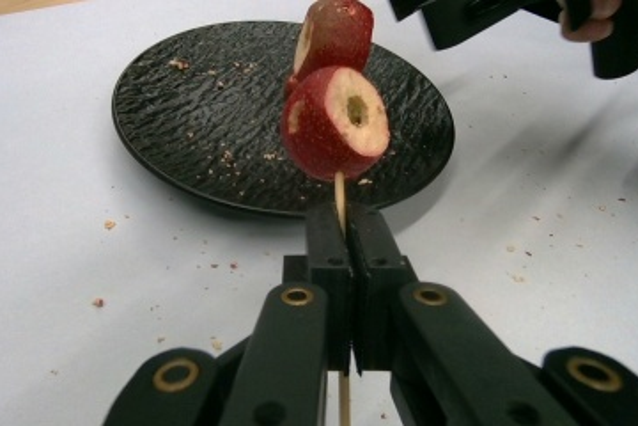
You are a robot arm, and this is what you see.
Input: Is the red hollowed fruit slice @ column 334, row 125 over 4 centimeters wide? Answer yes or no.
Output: no
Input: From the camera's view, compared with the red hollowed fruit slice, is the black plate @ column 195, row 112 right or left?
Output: left
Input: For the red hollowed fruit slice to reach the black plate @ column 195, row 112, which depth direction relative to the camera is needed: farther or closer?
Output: farther
